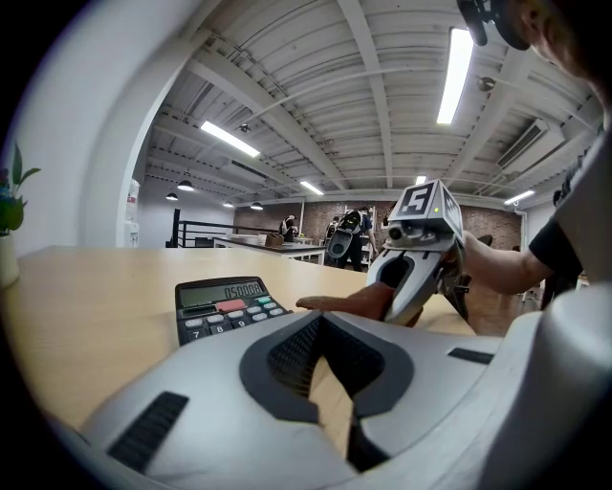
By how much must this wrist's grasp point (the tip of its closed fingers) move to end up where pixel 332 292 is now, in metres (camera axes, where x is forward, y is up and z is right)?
(0.222, -0.072, 0.028)

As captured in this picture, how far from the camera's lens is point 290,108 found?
194.1 centimetres

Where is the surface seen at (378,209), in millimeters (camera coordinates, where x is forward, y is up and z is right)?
(4903, 1120, 2199)

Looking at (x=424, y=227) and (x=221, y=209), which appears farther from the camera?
(x=221, y=209)

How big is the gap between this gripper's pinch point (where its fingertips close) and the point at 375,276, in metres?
0.10

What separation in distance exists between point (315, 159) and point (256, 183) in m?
2.95

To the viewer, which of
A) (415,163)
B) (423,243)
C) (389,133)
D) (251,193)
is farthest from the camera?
(251,193)

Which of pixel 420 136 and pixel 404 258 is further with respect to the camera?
pixel 420 136

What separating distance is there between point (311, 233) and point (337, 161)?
2.71 meters

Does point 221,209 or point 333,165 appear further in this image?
point 221,209

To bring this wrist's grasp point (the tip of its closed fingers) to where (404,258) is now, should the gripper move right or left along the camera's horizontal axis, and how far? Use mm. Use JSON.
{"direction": "right", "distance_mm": 104}

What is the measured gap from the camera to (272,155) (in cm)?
356.2

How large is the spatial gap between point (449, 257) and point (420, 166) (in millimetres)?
4562

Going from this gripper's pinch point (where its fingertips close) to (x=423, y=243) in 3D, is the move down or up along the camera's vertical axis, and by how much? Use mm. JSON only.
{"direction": "up", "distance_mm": 49}

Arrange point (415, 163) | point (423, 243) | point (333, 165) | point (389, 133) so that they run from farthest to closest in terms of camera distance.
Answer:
point (333, 165), point (415, 163), point (389, 133), point (423, 243)

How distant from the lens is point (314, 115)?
2.12 metres

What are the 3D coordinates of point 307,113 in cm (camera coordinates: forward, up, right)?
(207.0, 226.4, -17.5)

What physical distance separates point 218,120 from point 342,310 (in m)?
3.67

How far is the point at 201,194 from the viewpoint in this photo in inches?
186.88

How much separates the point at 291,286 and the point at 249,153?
3014 mm

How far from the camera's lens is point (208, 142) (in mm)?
2536

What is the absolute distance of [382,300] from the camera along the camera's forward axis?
0.435 feet

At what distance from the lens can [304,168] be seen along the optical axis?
4.32 m

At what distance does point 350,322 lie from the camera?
0.09 m

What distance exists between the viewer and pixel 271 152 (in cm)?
342.7

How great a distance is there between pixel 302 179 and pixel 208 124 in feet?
12.26

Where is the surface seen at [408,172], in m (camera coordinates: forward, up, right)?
(3.660, 2.025, 2.746)
